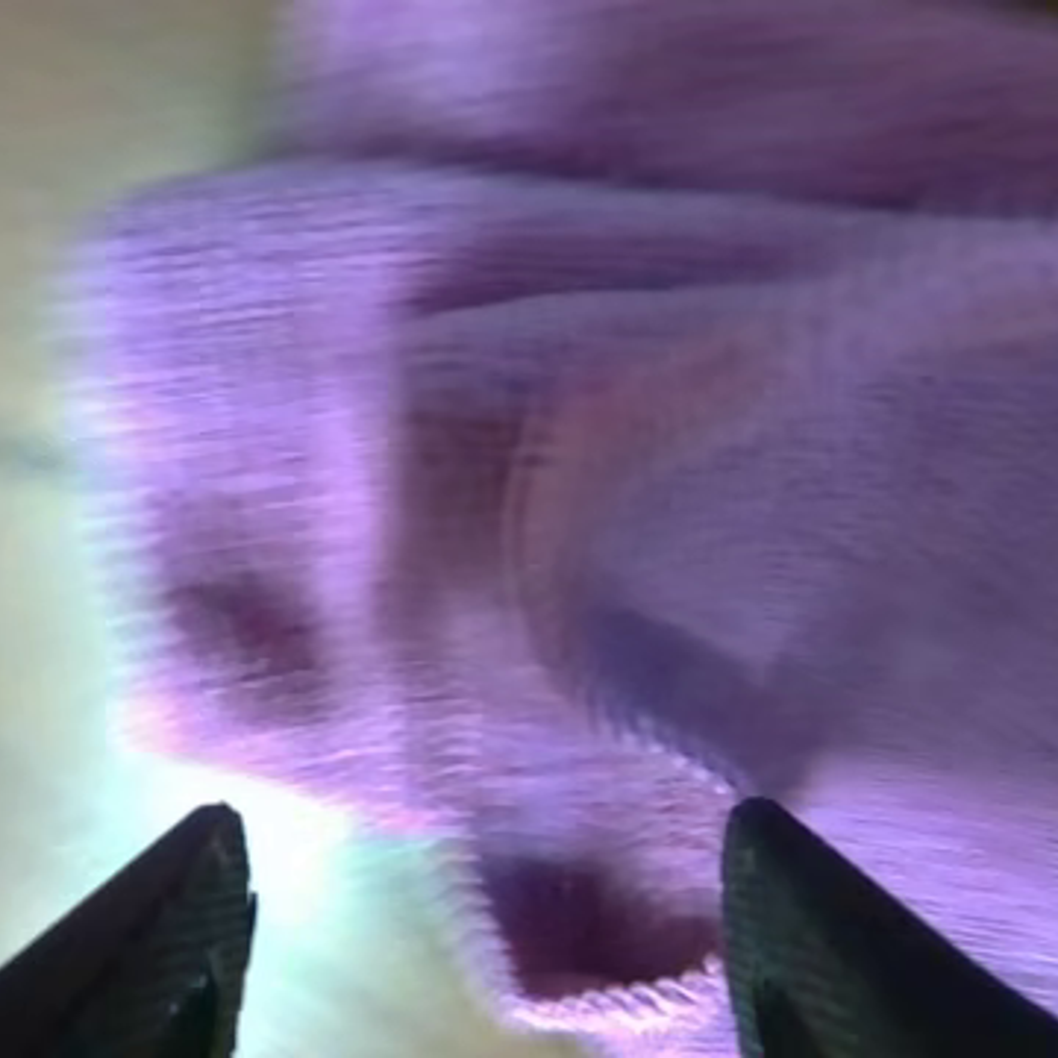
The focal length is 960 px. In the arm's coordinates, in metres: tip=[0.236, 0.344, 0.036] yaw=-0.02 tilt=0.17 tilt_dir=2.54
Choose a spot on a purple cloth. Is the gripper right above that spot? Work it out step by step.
Purple cloth: pixel (753, 412)
Where the gripper would land: (511, 700)
Offset right in the picture ≈ 0.028 m
Offset up in the picture ≈ 0.041 m
Picture right, in the arm's axes = (cos(yaw), sin(yaw)) = (cos(-0.02), sin(-0.02)) = (1.000, -0.020)
Picture up, in the arm's axes = (-sin(yaw), cos(yaw)) = (0.020, 1.000)
Move = offset right × picture right + offset up × picture up = 0.028 × (1.000, -0.020) + 0.041 × (0.020, 1.000) = (0.029, 0.040) m
Target = tip + move = (0.236, 0.344) + (0.029, 0.040) = (0.265, 0.384) m
Length of the move = √(0.029² + 0.040²) = 0.049 m
Lined up (within 0.02 m)? 0.049 ≥ 0.02, so no
